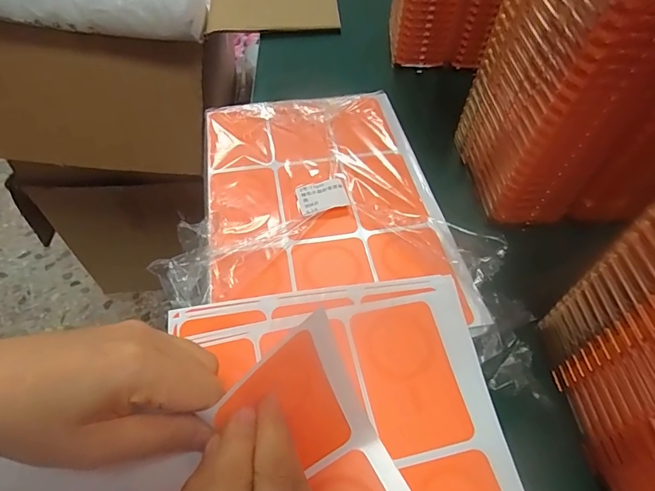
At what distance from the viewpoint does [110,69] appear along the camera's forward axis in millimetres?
677

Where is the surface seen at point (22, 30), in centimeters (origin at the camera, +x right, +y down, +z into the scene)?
(-45.2, -31.8, 63.9)

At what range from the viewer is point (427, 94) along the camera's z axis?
660mm

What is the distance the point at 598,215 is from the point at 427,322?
0.611 ft

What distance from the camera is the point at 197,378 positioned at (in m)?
0.210

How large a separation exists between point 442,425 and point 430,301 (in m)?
0.098

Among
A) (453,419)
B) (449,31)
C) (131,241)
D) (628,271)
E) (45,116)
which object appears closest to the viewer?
(628,271)

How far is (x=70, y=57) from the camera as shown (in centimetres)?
65.6

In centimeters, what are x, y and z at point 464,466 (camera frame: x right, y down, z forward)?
(9.6, 15.5, 30.3)

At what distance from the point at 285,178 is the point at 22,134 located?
1.665ft

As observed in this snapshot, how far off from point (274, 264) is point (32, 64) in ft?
1.799

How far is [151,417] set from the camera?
21.0cm

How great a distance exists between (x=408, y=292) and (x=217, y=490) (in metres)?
0.230

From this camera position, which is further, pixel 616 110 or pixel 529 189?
pixel 529 189

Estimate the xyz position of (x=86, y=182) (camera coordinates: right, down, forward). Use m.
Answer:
(-0.530, -0.139, 0.951)

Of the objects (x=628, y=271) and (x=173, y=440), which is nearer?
(x=173, y=440)

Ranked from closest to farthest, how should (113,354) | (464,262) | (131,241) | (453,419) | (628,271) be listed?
(113,354) < (628,271) < (453,419) < (464,262) < (131,241)

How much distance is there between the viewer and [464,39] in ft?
2.000

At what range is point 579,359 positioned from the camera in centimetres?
31.6

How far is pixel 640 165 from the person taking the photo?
13.63 inches

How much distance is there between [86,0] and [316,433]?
2.052 feet

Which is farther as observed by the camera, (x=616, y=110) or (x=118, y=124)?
(x=118, y=124)

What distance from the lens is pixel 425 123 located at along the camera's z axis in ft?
2.212
